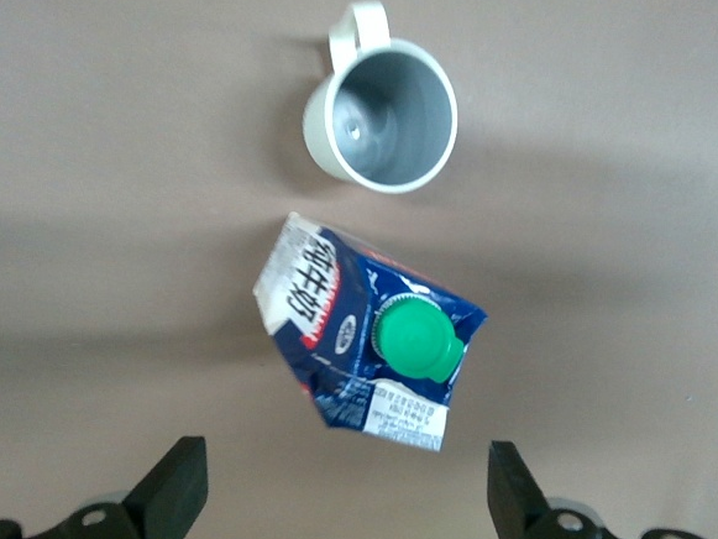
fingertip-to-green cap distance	2 inches.
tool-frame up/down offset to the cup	Up by 7 inches.
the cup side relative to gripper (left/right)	Right.
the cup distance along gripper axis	8 inches.
